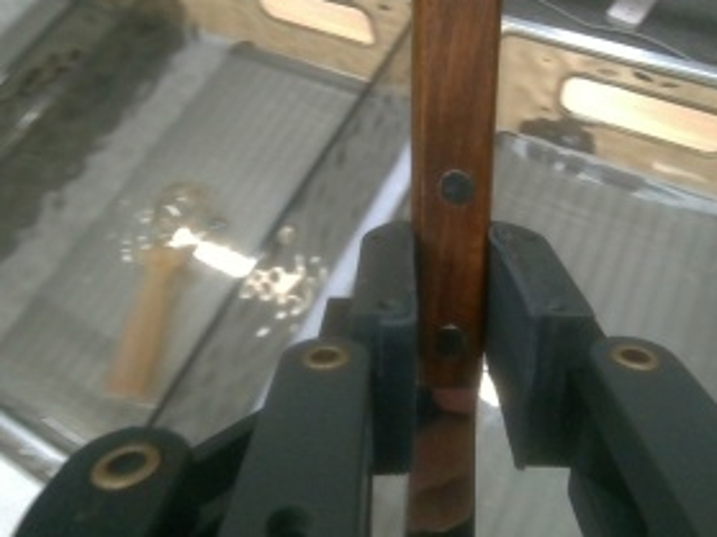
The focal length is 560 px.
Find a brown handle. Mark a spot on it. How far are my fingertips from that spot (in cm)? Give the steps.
Where the fingertips would meet: at (444, 261), depth: about 11.2 cm
Brown handle: at (129, 378), depth: about 28.2 cm
Ahead = object depth - fingertip depth = 28.2 - 11.2 = 17.0 cm
Right of the fingertips: about -14.6 cm
Down from the fingertips: about 7.0 cm
Straight-line distance = sqrt(ahead^2 + right^2 + down^2) = sqrt(17.0^2 + (-14.6)^2 + 7.0^2) = 23.5 cm
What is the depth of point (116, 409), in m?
0.276
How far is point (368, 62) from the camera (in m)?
0.344
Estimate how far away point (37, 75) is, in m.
0.305
